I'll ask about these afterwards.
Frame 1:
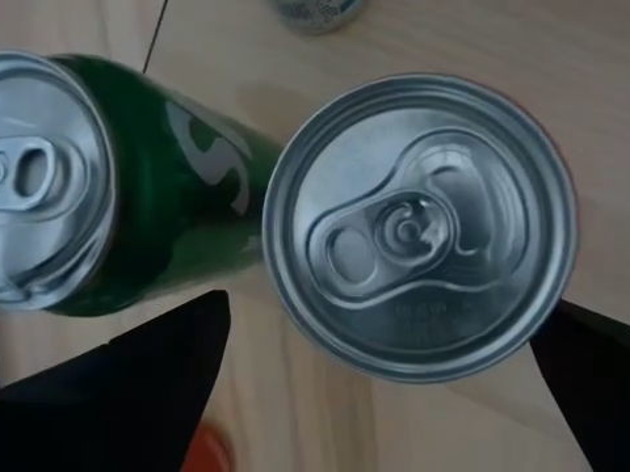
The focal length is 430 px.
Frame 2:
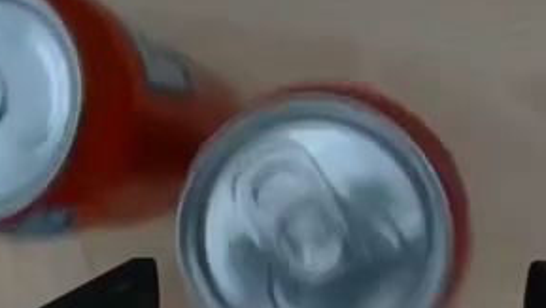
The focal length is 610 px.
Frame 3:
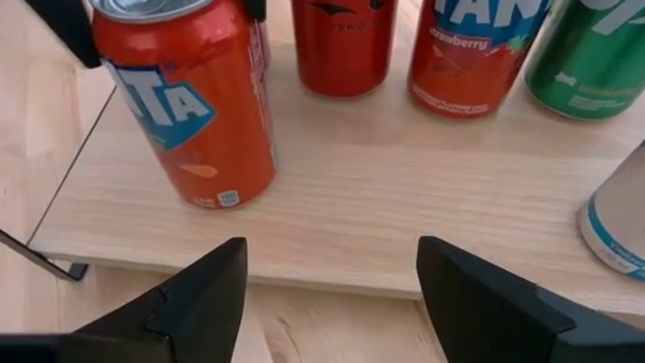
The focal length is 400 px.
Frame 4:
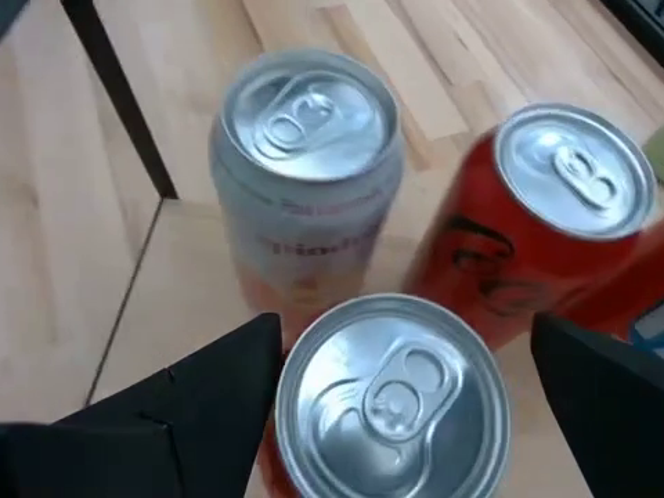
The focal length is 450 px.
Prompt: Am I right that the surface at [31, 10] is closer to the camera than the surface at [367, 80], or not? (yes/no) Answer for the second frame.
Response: Yes

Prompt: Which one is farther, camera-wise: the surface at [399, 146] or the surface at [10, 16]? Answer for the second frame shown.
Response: The surface at [10, 16]

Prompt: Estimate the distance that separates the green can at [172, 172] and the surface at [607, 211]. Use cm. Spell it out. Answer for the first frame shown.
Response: Seventeen centimetres

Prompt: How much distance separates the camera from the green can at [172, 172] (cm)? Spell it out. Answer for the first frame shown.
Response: Ten centimetres

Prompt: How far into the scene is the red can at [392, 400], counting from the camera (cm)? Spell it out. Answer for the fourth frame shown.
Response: Ten centimetres

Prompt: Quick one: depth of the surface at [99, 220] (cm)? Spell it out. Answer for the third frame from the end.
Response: Sixteen centimetres

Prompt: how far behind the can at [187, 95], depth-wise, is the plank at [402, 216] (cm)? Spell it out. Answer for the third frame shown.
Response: Seven centimetres

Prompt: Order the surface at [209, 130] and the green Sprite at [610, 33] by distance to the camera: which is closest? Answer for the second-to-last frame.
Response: The surface at [209, 130]

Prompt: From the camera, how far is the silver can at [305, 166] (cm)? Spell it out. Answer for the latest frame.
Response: Thirteen centimetres

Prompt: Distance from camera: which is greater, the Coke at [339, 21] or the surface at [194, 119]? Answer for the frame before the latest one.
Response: The Coke at [339, 21]

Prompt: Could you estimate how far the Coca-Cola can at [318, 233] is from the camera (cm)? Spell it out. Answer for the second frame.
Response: Twelve centimetres

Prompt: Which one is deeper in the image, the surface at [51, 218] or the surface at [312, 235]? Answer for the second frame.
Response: The surface at [51, 218]

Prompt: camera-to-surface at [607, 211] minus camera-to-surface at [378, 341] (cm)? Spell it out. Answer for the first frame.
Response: Nine centimetres

